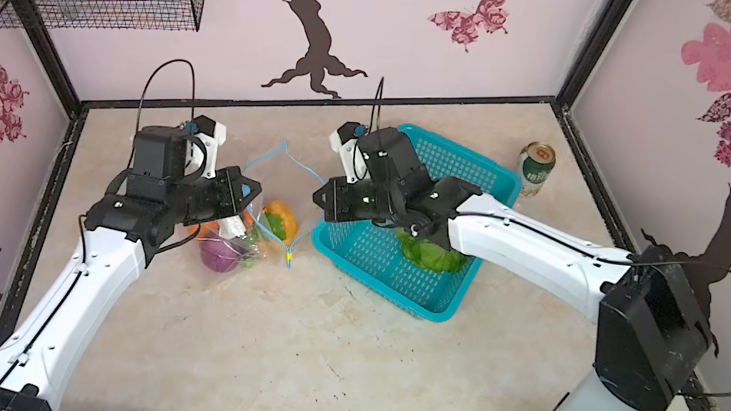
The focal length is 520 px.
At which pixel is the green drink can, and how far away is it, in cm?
(536, 161), 98.6 cm
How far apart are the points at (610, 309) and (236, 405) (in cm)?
59.3
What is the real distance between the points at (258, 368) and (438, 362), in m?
0.299
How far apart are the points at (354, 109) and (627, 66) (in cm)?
58.5
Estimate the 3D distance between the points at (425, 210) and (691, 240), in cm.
55.7
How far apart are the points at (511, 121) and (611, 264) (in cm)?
77.6
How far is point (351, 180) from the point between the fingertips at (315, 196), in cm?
10.3
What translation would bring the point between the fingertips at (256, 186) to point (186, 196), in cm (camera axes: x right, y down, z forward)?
-8.0, 0.4, -13.5
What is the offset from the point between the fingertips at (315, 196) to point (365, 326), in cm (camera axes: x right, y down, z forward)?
8.9, 23.0, 5.5
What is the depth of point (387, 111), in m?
1.224
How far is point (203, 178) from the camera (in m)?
0.697
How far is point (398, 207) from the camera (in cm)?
65.2
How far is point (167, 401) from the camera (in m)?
0.834
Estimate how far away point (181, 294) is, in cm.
94.4
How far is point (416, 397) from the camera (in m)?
0.829
